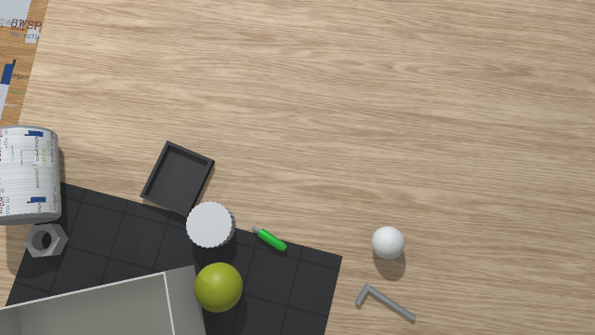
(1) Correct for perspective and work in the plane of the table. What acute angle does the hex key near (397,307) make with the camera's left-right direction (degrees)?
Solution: 33°
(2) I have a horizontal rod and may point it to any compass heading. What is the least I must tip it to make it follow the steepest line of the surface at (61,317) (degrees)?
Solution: 0°
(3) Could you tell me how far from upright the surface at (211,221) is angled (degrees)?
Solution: 90°
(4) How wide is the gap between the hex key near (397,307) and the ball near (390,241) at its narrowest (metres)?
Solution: 0.037 m
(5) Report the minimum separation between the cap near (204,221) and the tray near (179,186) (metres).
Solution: 0.006 m
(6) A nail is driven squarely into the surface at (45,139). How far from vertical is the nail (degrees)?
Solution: 69°
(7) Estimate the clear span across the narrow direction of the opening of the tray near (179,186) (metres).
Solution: 0.057 m
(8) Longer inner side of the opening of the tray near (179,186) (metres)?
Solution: 0.071 m
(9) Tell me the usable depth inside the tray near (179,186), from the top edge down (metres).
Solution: 0.008 m
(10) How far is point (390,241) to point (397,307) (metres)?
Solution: 0.087 m
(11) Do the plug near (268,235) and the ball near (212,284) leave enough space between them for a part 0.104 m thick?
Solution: no
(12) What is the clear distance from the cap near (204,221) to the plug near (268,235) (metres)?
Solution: 0.021 m
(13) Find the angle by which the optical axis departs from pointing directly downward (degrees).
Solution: 10°
